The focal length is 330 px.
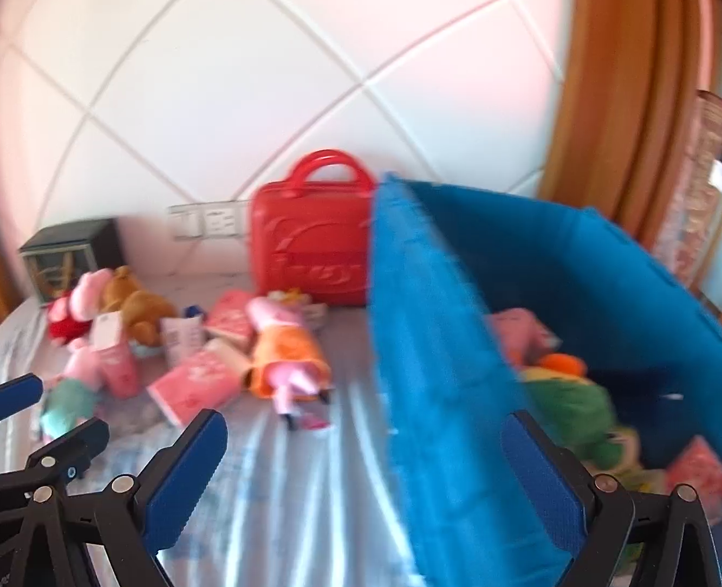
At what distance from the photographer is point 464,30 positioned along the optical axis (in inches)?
19.47

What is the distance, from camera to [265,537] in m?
0.311

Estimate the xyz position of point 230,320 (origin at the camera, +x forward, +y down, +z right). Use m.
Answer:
(0.503, 0.040, -0.207)

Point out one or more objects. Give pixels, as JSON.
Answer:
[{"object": "blue bin", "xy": [441, 378]}]

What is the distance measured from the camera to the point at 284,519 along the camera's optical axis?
33.3 cm

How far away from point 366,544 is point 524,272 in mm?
518

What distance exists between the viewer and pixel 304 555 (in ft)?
0.974

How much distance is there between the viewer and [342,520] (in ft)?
1.111

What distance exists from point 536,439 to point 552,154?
76.1 cm

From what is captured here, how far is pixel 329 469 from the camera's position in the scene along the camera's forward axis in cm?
39.6

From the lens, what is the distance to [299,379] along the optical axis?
44.0 centimetres

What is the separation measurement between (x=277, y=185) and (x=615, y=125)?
0.744 metres

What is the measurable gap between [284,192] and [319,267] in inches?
5.98

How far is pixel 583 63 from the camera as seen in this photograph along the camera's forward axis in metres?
0.460

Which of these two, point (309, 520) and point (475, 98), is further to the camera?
point (475, 98)

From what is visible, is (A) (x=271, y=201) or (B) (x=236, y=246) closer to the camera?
(A) (x=271, y=201)

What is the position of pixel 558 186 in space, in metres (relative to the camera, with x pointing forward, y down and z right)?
(0.643, -0.251, 0.448)

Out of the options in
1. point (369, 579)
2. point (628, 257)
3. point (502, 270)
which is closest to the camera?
point (369, 579)
